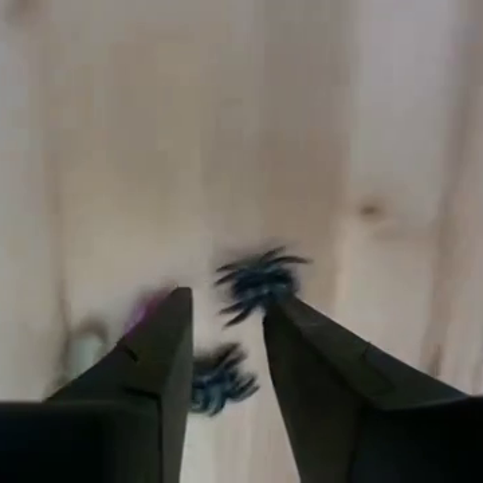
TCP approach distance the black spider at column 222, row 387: 3.3 cm
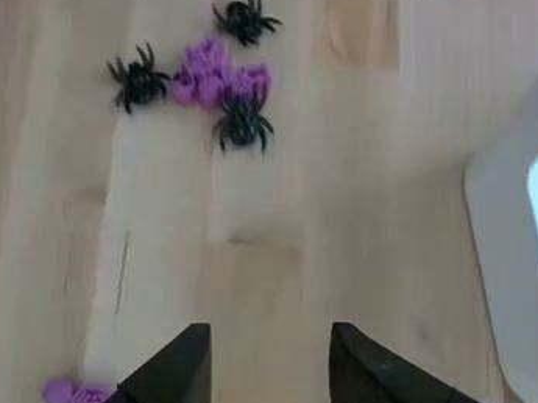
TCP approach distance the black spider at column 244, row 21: 17.6 cm
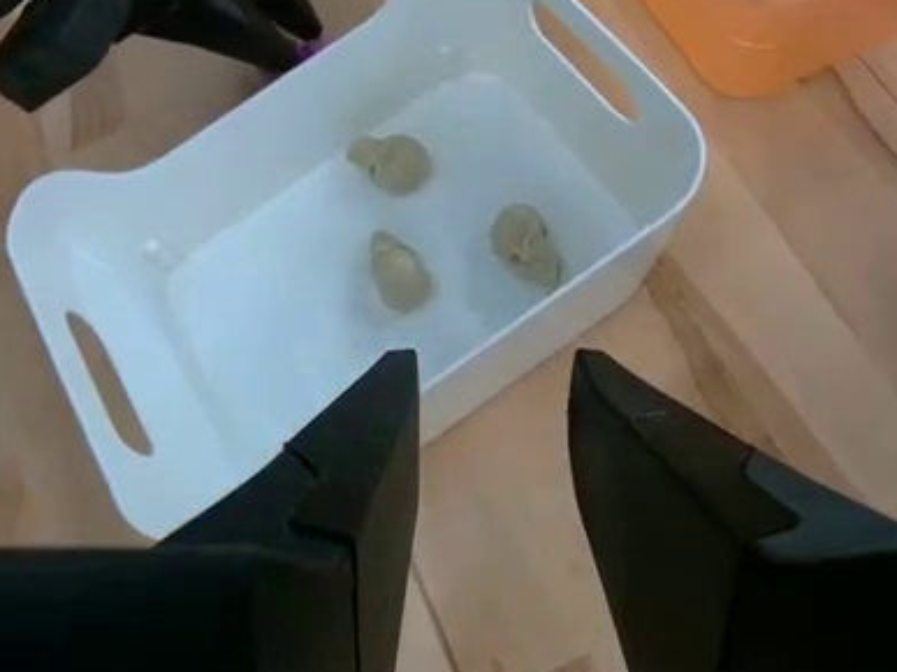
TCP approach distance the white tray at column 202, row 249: 20.3 cm
